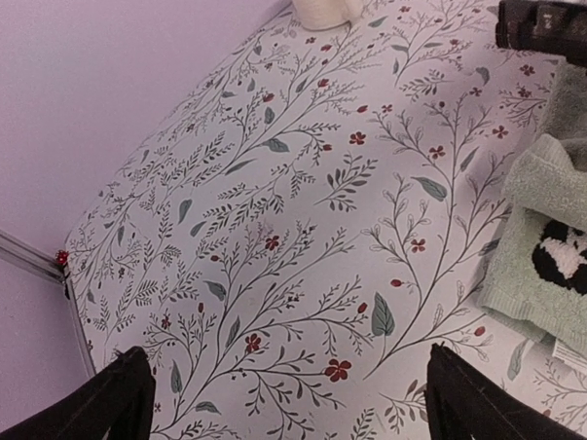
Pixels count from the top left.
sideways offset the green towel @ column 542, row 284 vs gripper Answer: Right: 17.1 cm
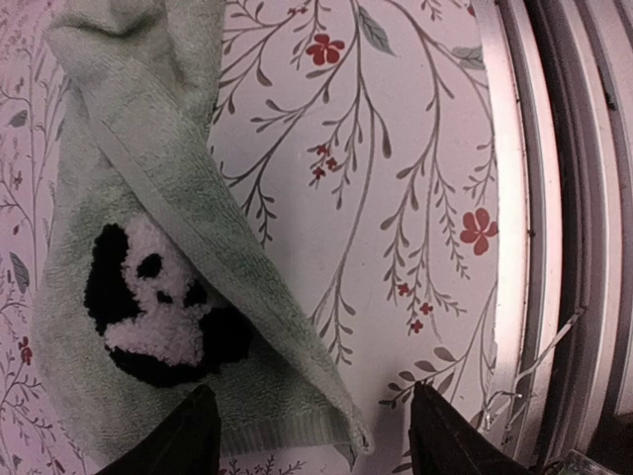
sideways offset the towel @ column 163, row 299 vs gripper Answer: Left: 6.0 cm
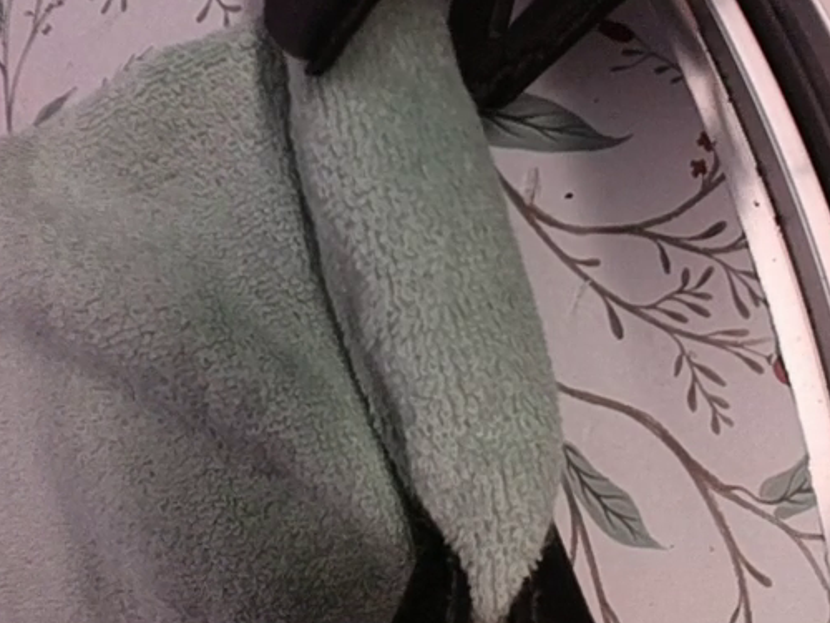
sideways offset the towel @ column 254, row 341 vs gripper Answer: Left: 4.5 cm
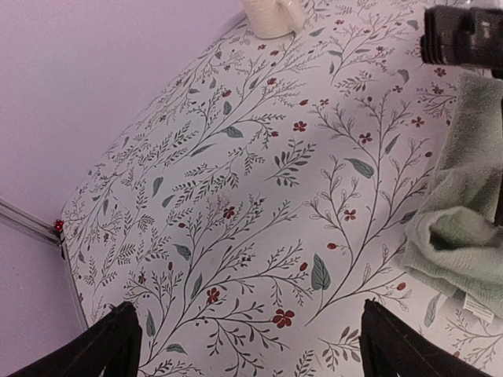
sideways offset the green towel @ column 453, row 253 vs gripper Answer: Right: 14.0 cm
